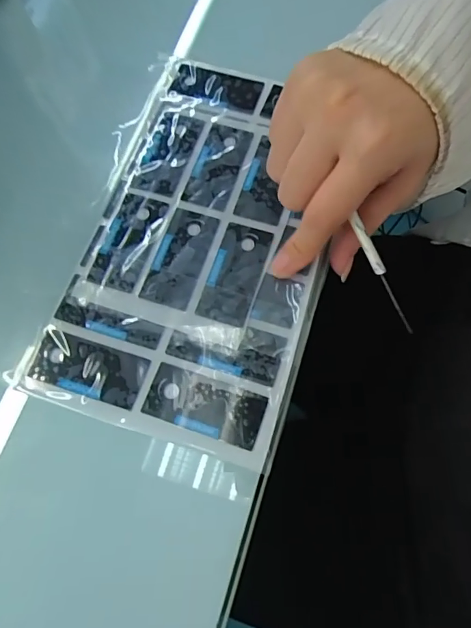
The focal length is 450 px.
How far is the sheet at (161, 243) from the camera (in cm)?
26.3
